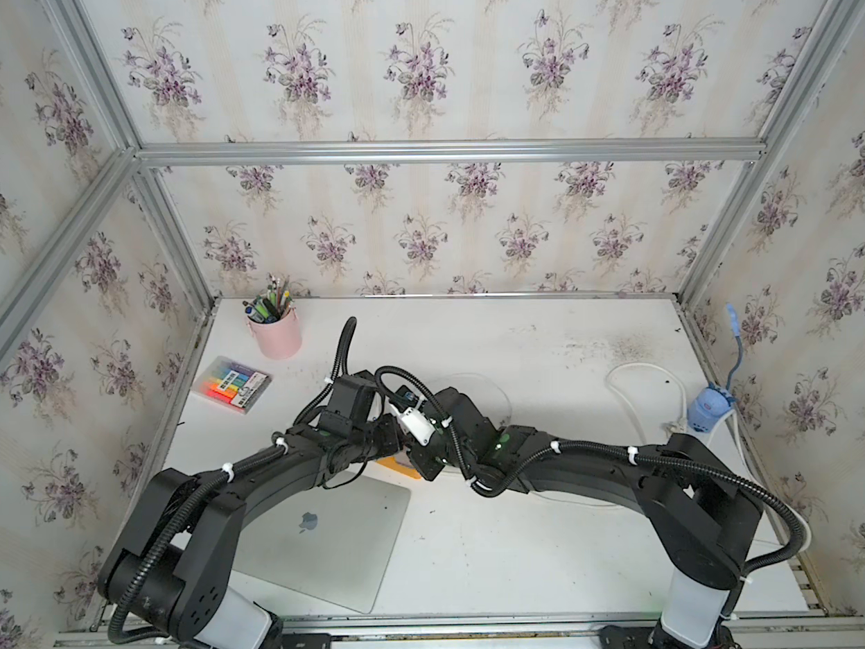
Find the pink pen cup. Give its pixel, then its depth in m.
(282, 340), 1.062 m
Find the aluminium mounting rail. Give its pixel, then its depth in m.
(811, 647), 0.767 m
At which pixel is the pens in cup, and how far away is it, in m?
(268, 309), 1.025 m
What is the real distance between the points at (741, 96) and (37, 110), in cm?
115.9
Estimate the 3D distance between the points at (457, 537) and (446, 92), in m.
0.788
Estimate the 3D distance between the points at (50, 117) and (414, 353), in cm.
73.4
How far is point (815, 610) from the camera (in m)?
0.812
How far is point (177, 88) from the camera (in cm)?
88.2
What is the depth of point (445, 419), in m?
0.661
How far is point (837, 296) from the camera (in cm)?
84.1
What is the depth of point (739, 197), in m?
1.036
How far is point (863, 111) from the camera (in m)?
0.777
